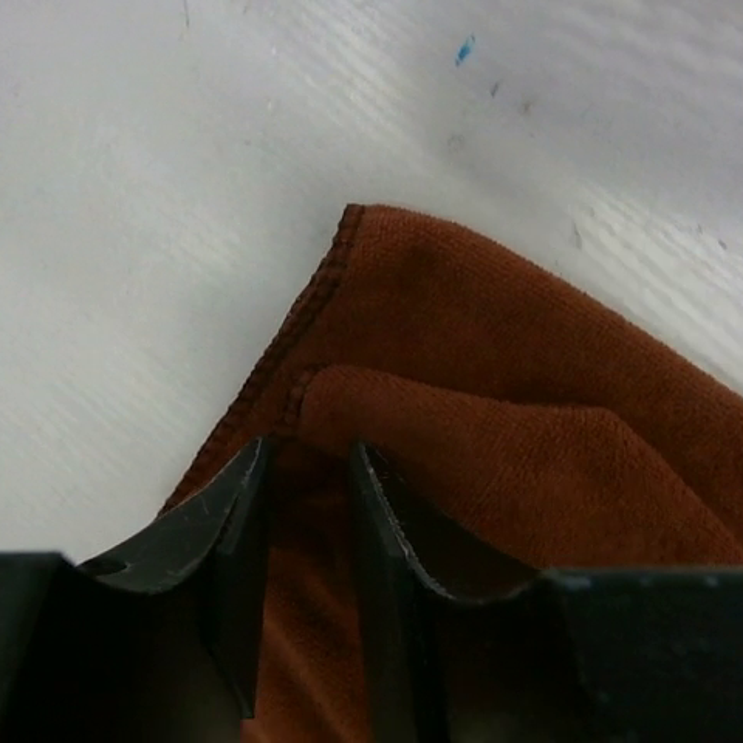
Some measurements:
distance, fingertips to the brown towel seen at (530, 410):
0.053 metres
